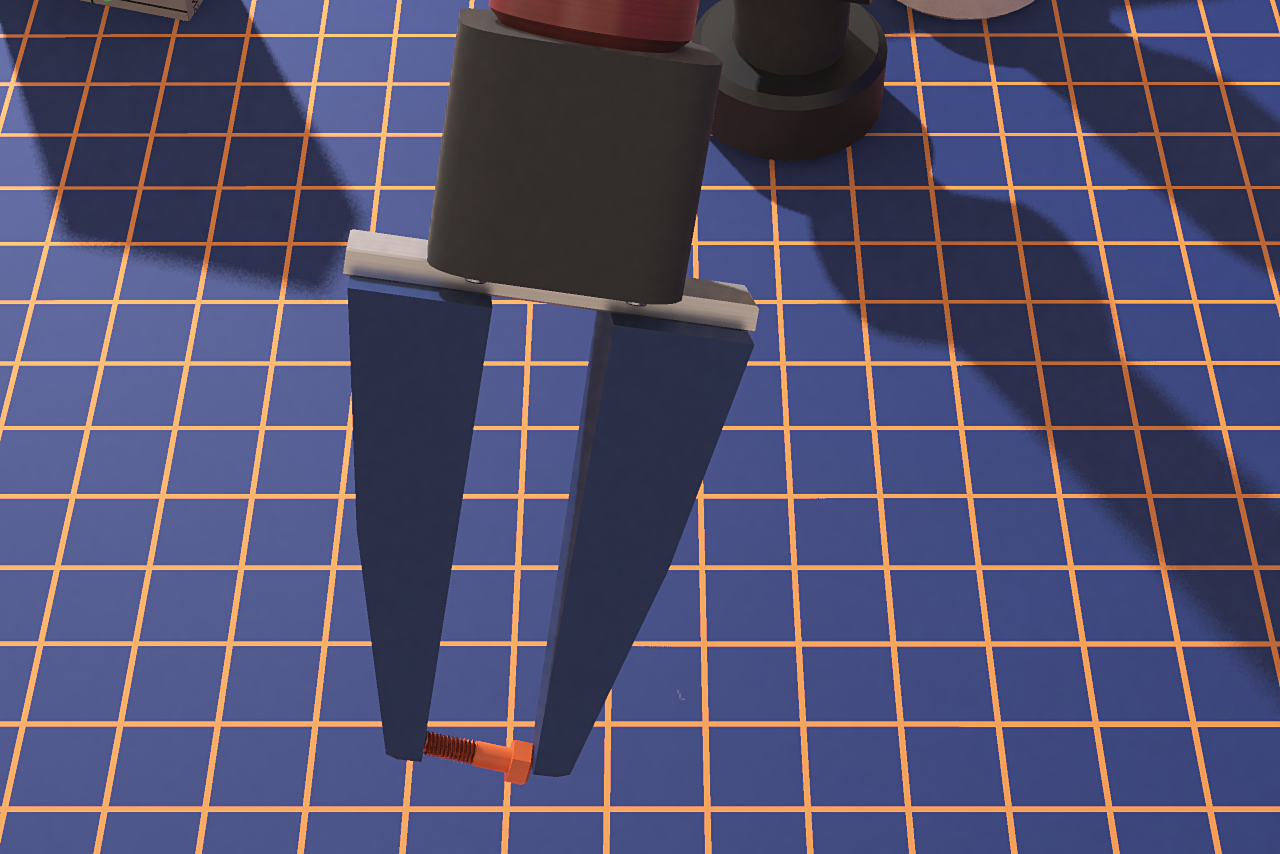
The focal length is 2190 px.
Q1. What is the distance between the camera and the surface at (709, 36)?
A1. Roughly 910mm from the viewpoint.

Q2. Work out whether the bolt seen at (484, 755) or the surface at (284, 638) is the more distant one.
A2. The surface at (284, 638) is the more distant one.

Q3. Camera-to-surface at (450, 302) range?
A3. Depth: 455mm.

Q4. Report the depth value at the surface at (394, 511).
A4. Roughly 474mm from the viewpoint.

